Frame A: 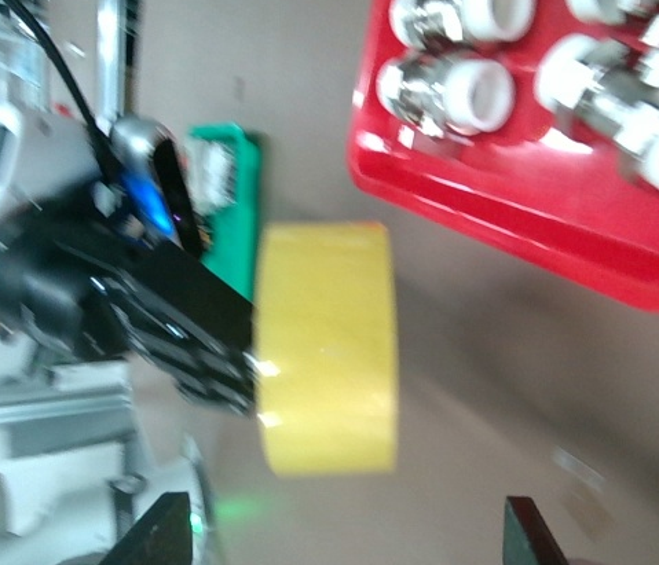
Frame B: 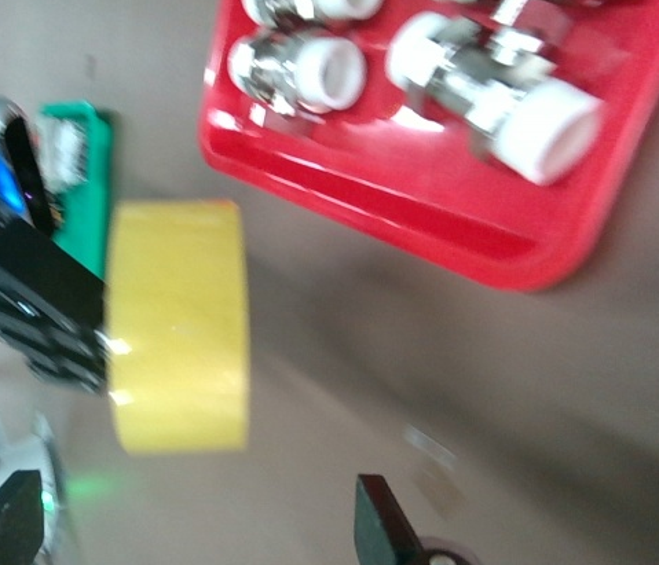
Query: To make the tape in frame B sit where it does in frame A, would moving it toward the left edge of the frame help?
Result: no
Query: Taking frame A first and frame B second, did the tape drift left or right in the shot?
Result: left
